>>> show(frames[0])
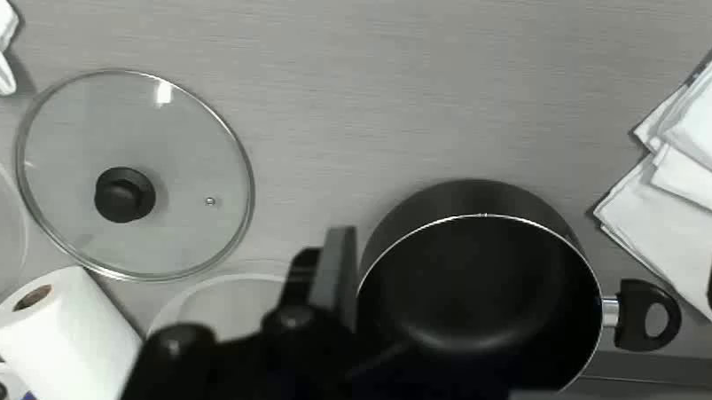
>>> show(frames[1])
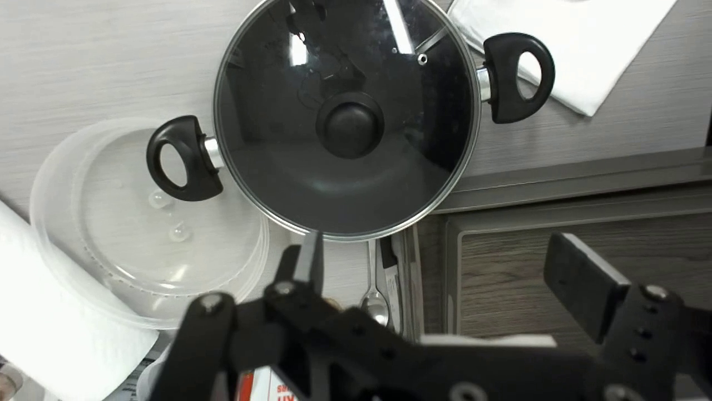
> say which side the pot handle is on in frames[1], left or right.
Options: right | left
left
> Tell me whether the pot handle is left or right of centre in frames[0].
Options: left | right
right
